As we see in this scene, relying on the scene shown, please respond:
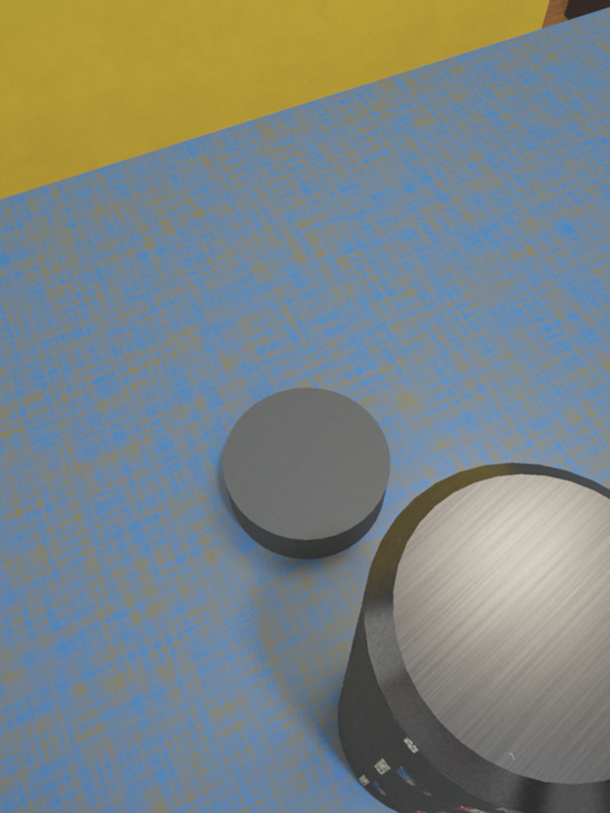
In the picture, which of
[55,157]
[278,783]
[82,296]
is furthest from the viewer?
[55,157]

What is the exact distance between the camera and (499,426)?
10.83 inches

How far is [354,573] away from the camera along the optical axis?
24.8 centimetres

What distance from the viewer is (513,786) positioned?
0.098m

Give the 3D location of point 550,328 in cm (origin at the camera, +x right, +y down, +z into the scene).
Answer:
(10.0, -3.2, 29.7)

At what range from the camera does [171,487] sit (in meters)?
0.264

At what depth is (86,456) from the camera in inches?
10.63

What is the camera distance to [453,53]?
0.515 metres

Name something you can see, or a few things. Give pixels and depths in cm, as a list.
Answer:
- can (486, 649): 10.6 cm

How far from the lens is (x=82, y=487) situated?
26.4cm

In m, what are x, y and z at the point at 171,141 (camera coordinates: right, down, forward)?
(-0.086, -0.171, 0.472)

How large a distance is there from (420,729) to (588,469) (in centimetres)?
18.6

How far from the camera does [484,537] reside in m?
0.114

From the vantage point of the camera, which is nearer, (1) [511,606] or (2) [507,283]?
(1) [511,606]

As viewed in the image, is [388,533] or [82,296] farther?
[82,296]

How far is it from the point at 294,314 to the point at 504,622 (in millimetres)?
209

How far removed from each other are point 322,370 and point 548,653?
0.628 feet

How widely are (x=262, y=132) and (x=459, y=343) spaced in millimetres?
149
